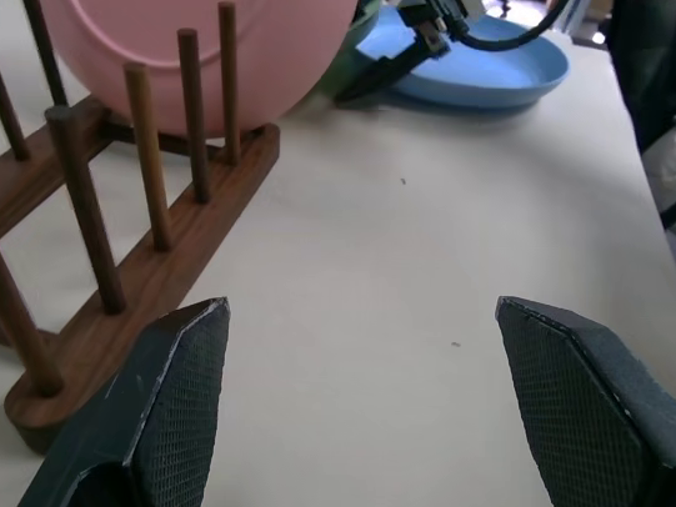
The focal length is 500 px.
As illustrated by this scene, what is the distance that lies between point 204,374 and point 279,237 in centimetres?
18.1

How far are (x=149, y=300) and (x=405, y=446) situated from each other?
0.380 ft

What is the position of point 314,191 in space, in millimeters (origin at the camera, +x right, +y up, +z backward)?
(-14, 37, -300)

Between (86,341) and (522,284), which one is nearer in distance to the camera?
(86,341)

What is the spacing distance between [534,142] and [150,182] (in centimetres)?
29.7

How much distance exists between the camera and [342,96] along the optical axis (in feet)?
1.269

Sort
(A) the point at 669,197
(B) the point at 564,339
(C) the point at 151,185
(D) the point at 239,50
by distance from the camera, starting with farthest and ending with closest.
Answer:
(A) the point at 669,197 > (D) the point at 239,50 > (C) the point at 151,185 > (B) the point at 564,339

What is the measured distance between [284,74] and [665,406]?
0.804 feet

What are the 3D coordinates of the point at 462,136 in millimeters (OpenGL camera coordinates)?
(93, 87, -376)

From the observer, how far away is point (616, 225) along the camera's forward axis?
1.033ft

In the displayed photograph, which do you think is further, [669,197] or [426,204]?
[669,197]

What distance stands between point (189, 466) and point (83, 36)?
281mm

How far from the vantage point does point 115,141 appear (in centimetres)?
31.6

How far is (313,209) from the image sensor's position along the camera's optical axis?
0.941ft

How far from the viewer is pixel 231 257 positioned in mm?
248

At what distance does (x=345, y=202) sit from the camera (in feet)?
0.967

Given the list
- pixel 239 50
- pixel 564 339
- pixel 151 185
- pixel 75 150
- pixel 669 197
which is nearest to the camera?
pixel 564 339

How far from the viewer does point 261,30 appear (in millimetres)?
253

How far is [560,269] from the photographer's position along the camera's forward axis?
10.78 inches

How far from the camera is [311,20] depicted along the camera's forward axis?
10.02 inches

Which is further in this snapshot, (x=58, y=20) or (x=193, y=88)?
(x=58, y=20)

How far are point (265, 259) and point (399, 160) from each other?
0.442ft

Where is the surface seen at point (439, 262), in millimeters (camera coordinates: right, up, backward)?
(53, -5, -263)
